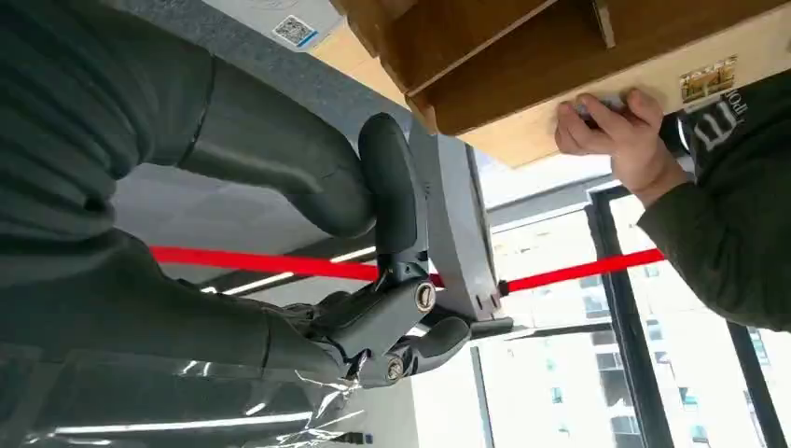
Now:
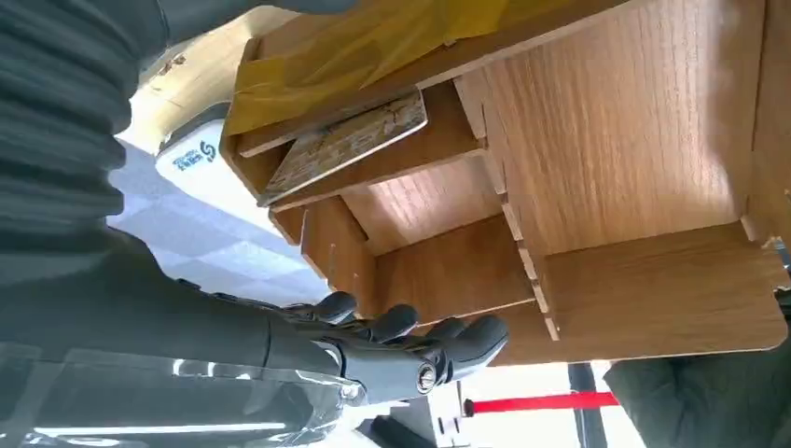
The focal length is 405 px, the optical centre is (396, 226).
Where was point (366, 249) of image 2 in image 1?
[383, 10]
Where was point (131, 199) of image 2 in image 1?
hidden
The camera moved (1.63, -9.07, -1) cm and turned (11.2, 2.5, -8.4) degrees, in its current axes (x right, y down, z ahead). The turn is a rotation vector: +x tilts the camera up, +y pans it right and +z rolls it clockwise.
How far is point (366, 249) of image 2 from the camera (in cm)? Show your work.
Same point in image 1: (383, 10)
Lens distortion: small
Corrected for the turn = (383, 10) rotated by (-11.2, -2.5, 8.4) degrees = (391, 102)
Disparity in y = 102 - 249 = -147 px
Pixels from centre = 102 - 226 = -124 px
Depth = (focal length * move down - pixels from centre * move ahead) / disparity = (405 * (-9.07) - (-124) * (-1)) / (-147) = (-3673.35 - 124) / (-147) = -3797.35 / (-147) = 25.8 cm
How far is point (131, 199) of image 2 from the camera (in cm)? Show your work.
Same point in image 1: hidden, so can't triangulate
Estimated depth ~ 175.2 cm
